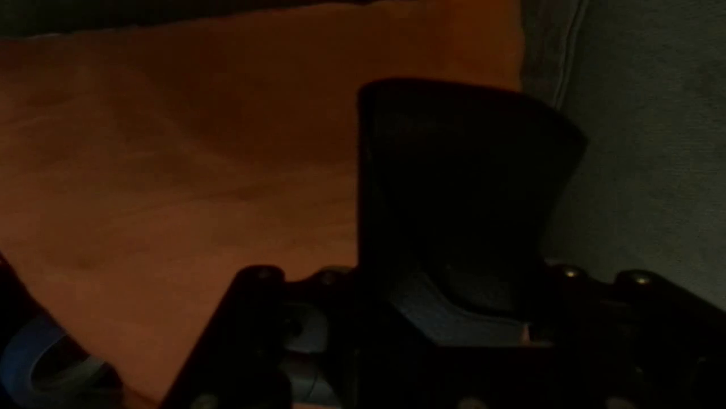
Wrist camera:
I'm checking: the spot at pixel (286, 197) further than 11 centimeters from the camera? Yes.
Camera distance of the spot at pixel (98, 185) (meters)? Approx. 0.236 meters.
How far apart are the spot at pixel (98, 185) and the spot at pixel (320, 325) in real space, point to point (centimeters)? Approx. 19.3 centimeters.
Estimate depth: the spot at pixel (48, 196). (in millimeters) Approx. 239 millimeters.
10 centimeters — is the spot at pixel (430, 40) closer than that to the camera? No.
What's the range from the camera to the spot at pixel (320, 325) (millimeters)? Approx. 110 millimeters.
